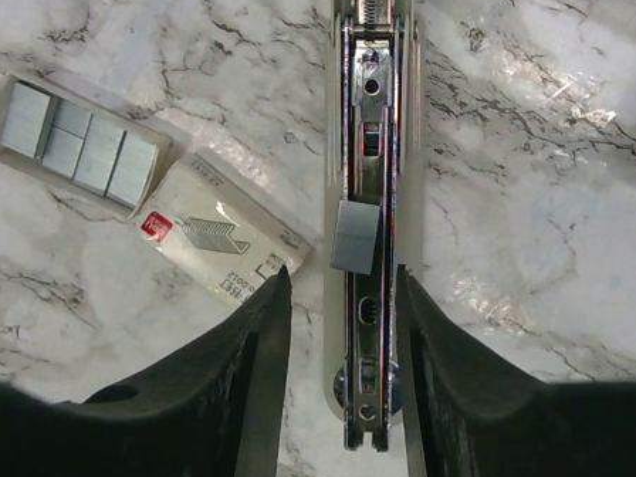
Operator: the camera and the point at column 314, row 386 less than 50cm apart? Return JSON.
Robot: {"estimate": true}
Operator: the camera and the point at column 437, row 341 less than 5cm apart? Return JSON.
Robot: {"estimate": false}
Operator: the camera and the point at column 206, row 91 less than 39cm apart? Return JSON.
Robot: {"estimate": true}
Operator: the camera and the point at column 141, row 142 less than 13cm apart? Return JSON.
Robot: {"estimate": false}
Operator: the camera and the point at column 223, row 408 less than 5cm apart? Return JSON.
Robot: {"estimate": false}
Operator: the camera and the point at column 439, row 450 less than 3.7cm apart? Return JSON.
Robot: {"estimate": false}
